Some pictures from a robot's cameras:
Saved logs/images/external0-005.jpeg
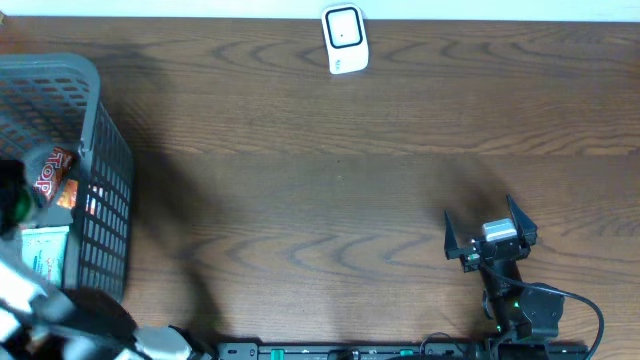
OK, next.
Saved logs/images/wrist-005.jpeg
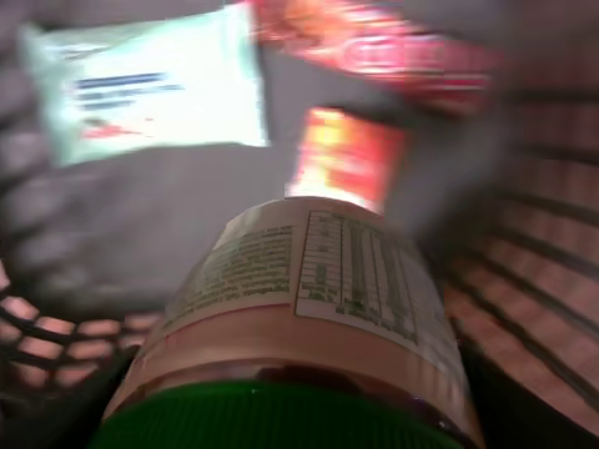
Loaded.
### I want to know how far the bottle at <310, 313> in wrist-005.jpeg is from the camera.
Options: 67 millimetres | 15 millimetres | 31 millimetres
67 millimetres

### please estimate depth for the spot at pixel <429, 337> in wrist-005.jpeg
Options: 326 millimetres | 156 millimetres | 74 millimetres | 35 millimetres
74 millimetres

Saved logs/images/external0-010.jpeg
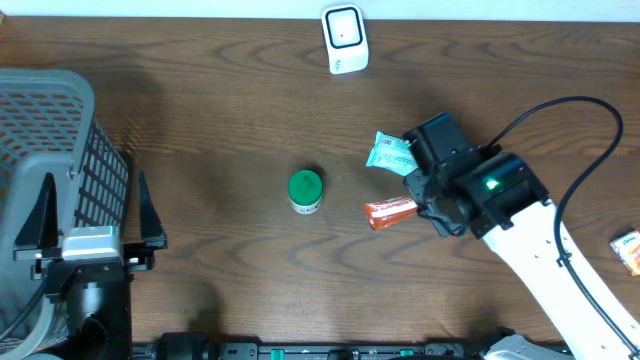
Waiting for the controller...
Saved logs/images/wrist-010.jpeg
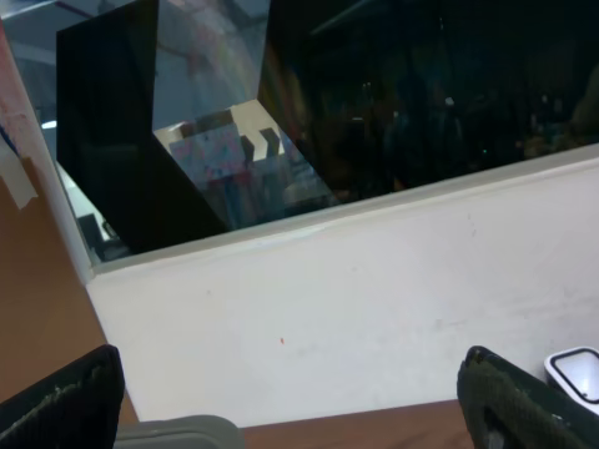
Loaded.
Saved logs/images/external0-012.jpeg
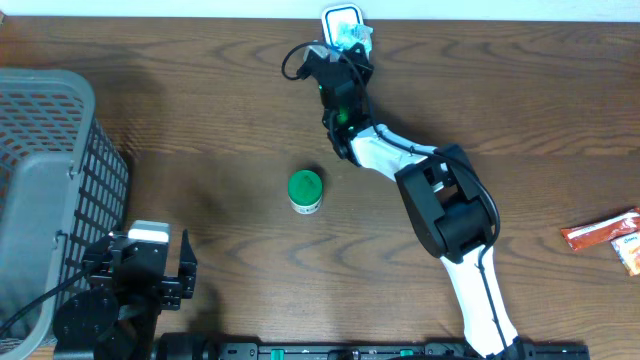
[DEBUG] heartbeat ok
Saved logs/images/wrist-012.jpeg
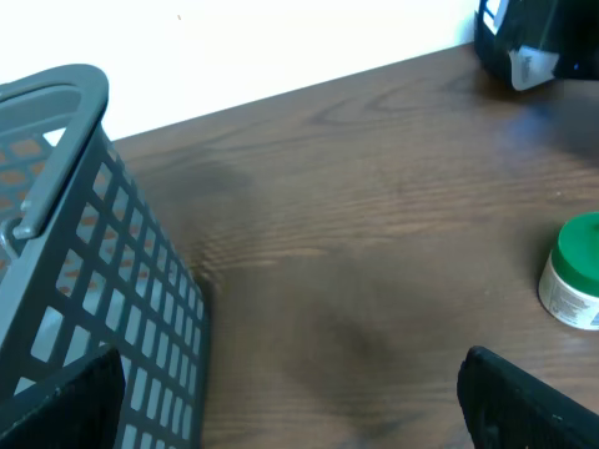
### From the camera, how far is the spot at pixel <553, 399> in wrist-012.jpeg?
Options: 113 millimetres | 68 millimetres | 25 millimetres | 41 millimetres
68 millimetres

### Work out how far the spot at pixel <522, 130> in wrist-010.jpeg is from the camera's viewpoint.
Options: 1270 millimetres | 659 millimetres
659 millimetres

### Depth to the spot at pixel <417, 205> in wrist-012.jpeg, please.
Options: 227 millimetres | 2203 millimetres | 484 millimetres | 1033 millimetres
484 millimetres

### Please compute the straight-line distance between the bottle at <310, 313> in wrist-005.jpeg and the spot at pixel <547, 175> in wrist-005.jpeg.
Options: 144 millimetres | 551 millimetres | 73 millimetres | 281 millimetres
281 millimetres

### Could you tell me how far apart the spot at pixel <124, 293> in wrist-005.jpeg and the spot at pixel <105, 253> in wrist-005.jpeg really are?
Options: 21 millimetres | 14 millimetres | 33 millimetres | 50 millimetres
33 millimetres

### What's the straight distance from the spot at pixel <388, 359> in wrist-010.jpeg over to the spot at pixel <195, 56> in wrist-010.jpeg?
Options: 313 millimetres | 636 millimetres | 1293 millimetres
636 millimetres

